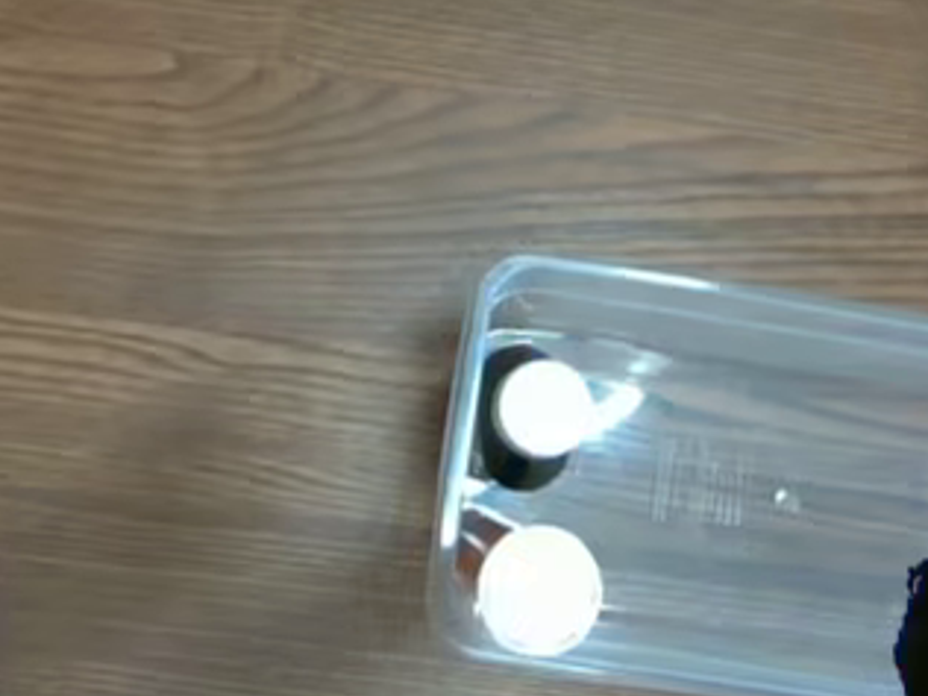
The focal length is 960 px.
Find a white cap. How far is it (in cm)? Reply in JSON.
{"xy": [538, 577], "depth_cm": 26.0}
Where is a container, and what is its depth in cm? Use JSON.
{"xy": [826, 439], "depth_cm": 42.2}
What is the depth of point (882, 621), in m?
0.408
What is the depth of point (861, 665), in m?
0.403
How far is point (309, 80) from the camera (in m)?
0.434
